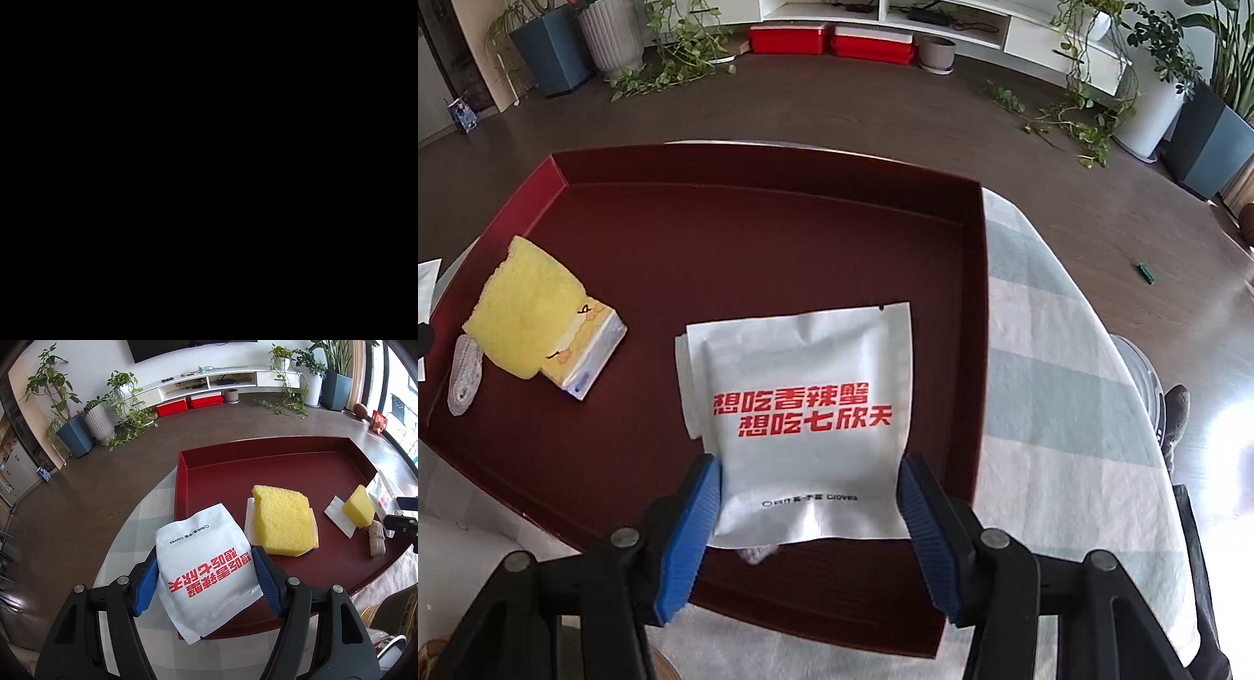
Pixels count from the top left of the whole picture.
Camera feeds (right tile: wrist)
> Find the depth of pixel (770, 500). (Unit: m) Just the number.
0.12
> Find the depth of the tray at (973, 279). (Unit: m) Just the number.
0.21
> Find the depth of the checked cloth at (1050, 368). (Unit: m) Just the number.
0.21
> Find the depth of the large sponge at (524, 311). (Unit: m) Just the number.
0.16
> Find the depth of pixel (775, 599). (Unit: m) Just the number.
0.15
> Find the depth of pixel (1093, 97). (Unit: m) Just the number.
1.12
